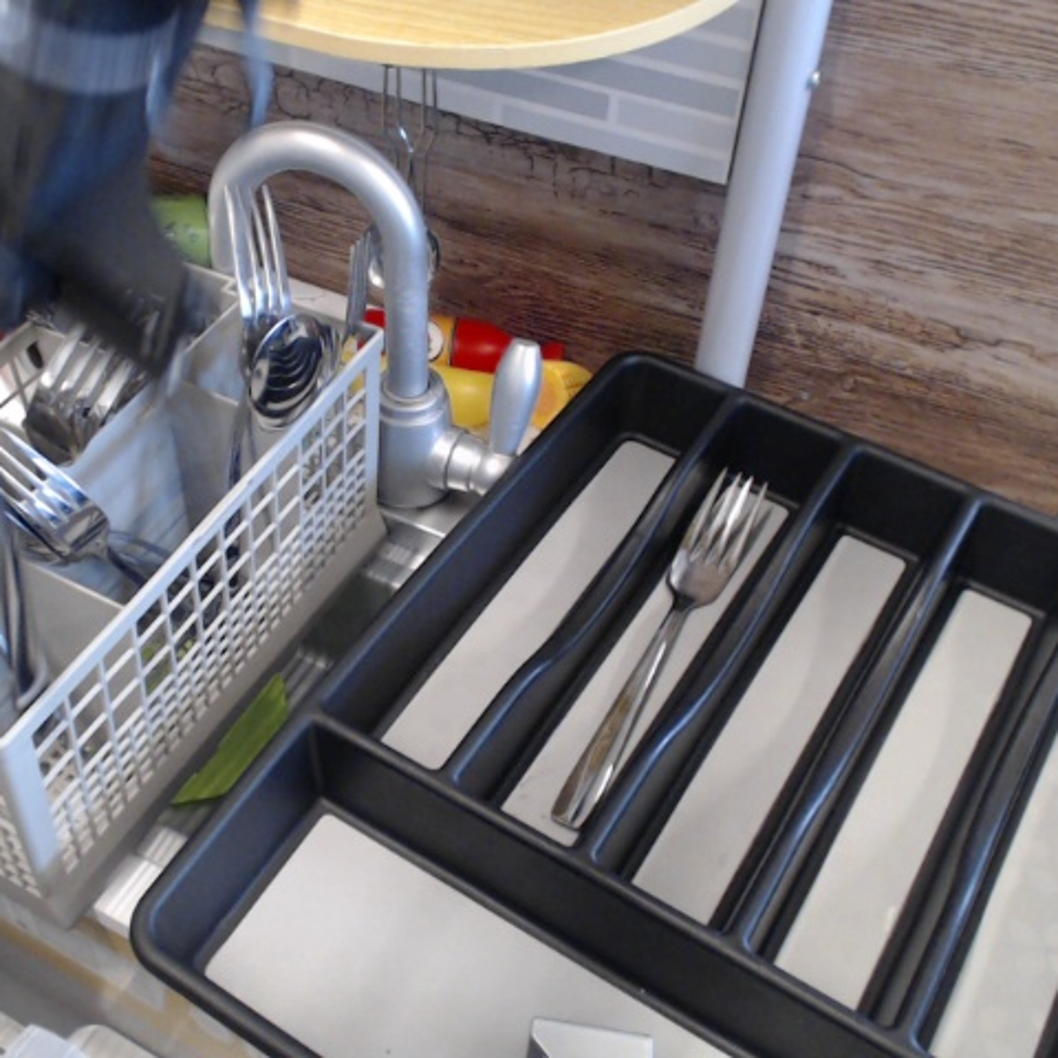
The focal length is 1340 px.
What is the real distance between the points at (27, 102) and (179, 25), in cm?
3.5
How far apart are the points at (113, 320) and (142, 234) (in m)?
0.020
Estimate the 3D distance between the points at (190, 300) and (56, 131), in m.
0.040
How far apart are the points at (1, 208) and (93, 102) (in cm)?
4.5
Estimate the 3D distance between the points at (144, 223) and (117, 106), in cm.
2.3
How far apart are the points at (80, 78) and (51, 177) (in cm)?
2.5
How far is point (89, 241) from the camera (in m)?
0.255
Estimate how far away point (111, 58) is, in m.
0.222
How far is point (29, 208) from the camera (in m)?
0.253
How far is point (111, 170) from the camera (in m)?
0.266
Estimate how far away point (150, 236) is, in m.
0.262
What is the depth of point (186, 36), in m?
0.259
